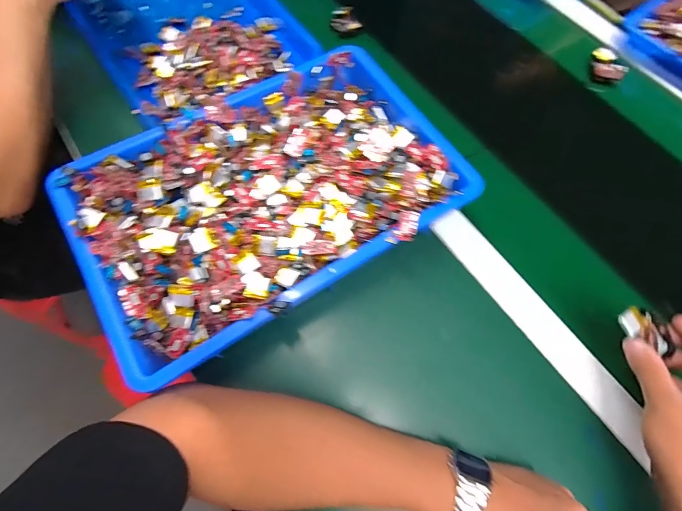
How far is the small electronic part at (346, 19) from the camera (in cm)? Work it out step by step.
Opposite edges: (329, 24), (362, 24)
Physical size ≈ 5.1 cm
Size in pixels = 362 - 329 = 33 px
Focal length ≈ 360 px
Depth = focal length · physical size / size in pixels = 360 · 5.1 / 33 = 55.6 cm
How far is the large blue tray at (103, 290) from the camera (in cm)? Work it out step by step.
Opposite edges: (89, 296), (431, 124)
Physical size ≈ 40.6 cm
Size in pixels = √((431 - 89)² + (296 - 124)²) = 383 px
Depth = focal length · physical size / size in pixels = 360 · 40.6 / 383 = 38.2 cm
